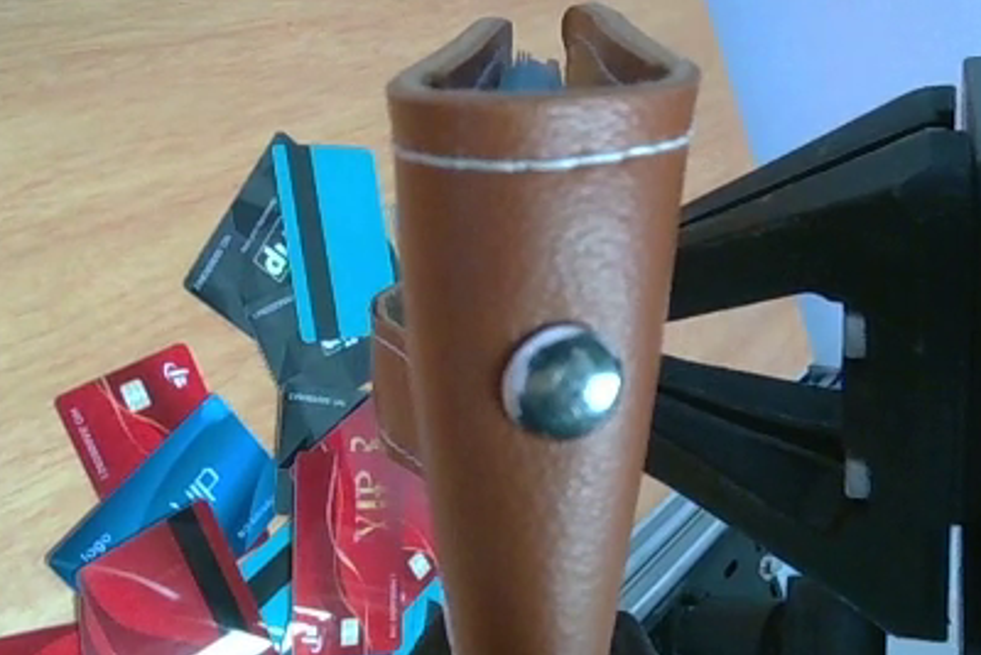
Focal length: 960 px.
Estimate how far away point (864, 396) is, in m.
0.12
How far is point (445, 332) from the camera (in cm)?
5.5
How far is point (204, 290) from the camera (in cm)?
37.4
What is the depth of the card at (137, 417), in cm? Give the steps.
True span ~ 5.1 cm
Endpoints: (77, 448), (205, 384)
Span in pixels = sqrt((205 - 77)**2 + (448 - 384)**2) = 143 px
Depth = focal length * true span / span in pixels = 960 * 5.1 / 143 = 34.2 cm
